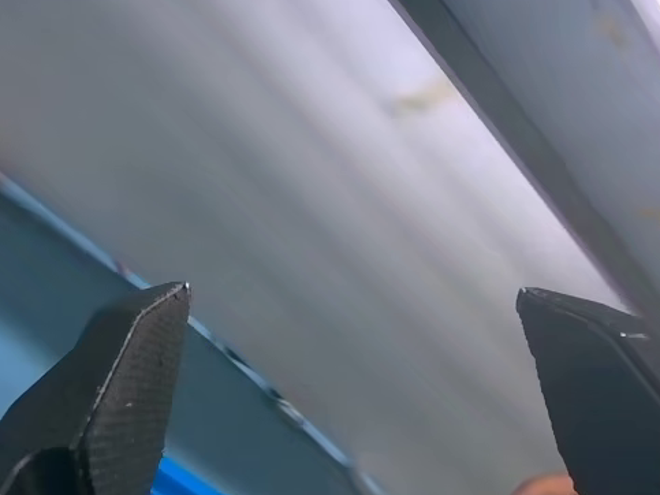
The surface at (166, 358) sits 0.091 m from the camera.
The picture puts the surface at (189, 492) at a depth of 0.321 m.
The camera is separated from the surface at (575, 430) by 0.086 m.
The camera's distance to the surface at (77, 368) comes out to 0.069 m.
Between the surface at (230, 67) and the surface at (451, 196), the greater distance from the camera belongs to the surface at (451, 196).
